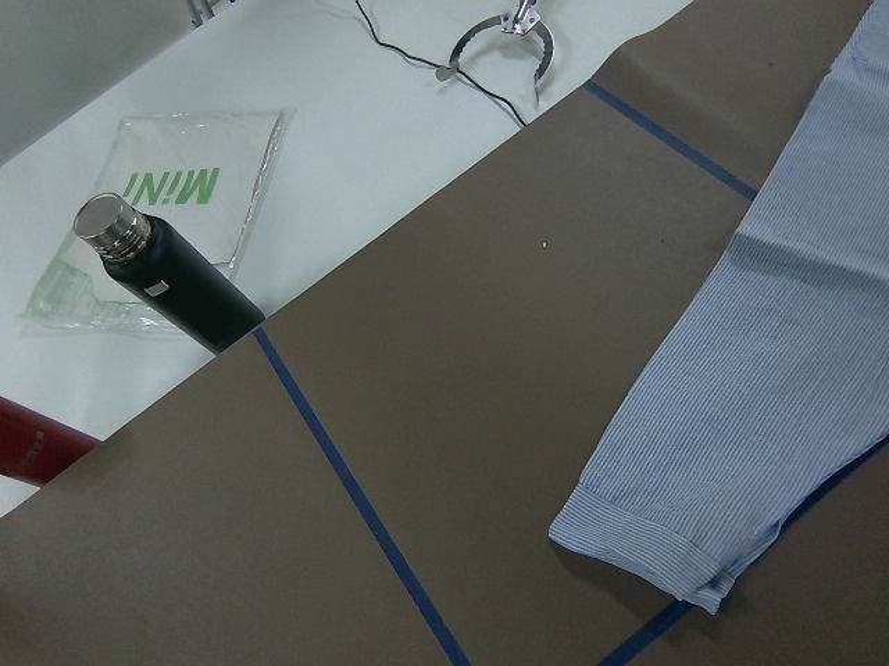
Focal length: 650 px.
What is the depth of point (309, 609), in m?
0.47
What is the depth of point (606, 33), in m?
0.81
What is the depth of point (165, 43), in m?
1.08
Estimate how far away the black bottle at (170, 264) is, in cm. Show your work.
Real span ≈ 6.6 cm
Edge pixels: (140, 298), (189, 245)
Span in the image = √((189 - 140)² + (298 - 245)²) = 72 px
Distance = focal length × real span / span in the image = 650 × 6.6 / 72 = 59.6 cm
